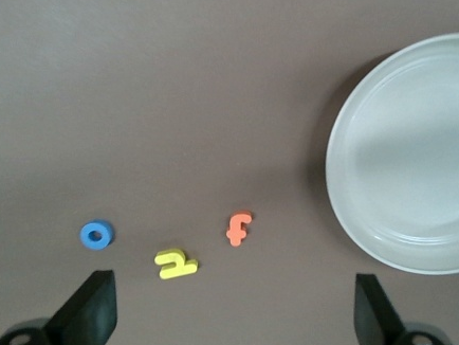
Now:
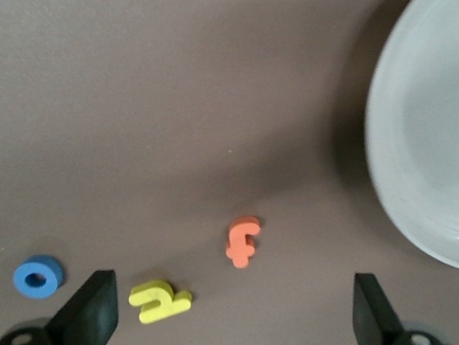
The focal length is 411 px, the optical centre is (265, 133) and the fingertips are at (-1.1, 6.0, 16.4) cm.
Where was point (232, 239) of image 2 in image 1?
[231, 224]
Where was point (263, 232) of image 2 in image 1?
[254, 223]
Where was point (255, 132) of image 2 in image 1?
[255, 155]
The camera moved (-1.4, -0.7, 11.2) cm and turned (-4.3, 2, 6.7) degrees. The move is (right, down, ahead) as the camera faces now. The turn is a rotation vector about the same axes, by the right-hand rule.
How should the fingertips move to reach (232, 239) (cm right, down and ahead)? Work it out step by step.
In image 1: (231, 224)
Lens distortion: small
With the camera's turn undone = (231, 224) rotated by (4.3, -2, -6.7) degrees = (226, 197)
Disparity in y = 197 − 239 = -42 px
Pixels from centre = 197 − 133 = 64 px
Depth = (focal length × move down − pixels from centre × move ahead) ÷ disparity = (411 × (-0.7) − 64 × 11.2) ÷ (-42) = (-287.7 − 716.8) ÷ (-42) = -1004.5 ÷ (-42) = 23.9 cm
Right of the camera = (x − centre x) × depth ÷ focal length = (232 − 265) × 23.9 ÷ 411 = -1.9 cm
Down from the camera = (y − centre y) × depth ÷ focal length = (239 − 133) × 23.9 ÷ 411 = 6.2 cm
From the fingertips = (right, down, depth) − fingertips = (-1.9, 6.2, 23.9) − (-1.1, 6.0, 16.4) = (-0.8, 0.2, 7.5) cm
Between the fingers? no
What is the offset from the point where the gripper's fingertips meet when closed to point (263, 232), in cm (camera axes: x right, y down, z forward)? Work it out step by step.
In image 1: (254, 223)
Lens distortion: small
With the camera's turn undone = (254, 223) rotated by (4.3, -2, -6.7) degrees = (249, 193)
Disparity in y = 193 − 232 = -39 px
Pixels from centre = 193 − 133 = 60 px
Depth = (focal length × move down − pixels from centre × move ahead) ÷ disparity = (411 × (-0.7) − 60 × 11.2) ÷ (-39) = (-287.7 − 672) ÷ (-39) = -959.7 ÷ (-39) = 24.6 cm
Right of the camera = (x − centre x) × depth ÷ focal length = (263 − 265) × 24.6 ÷ 411 = -0.1 cm
Down from the camera = (y − centre y) × depth ÷ focal length = (232 − 133) × 24.6 ÷ 411 = 5.9 cm
From the fingertips = (right, down, depth) − fingertips = (-0.1, 5.9, 24.6) − (-1.1, 6.0, 16.4) = (1.0, -0.1, 8.2) cm
Between the fingers? no
